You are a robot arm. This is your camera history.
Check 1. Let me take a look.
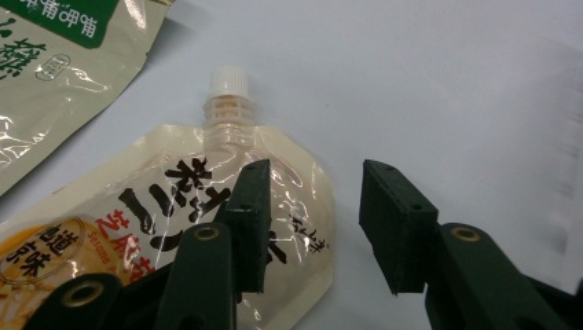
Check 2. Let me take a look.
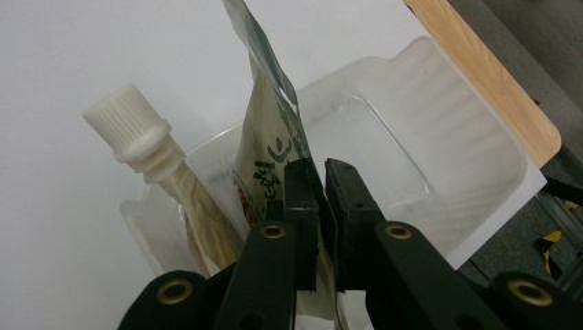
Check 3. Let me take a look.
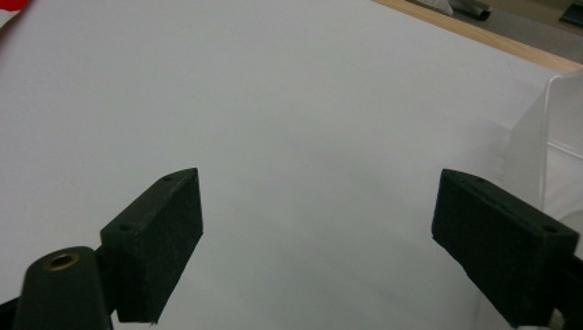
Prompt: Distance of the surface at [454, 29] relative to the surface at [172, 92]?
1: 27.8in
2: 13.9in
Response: 2

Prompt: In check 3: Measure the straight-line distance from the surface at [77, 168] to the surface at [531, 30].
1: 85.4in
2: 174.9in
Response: 1

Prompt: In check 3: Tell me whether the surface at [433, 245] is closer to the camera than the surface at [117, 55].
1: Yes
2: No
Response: 1

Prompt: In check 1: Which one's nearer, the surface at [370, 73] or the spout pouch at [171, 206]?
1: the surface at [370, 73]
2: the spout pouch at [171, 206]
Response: 2

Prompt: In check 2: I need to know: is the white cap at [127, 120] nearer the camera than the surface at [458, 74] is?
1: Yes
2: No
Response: 1

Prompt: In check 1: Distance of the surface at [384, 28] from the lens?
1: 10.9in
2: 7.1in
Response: 2

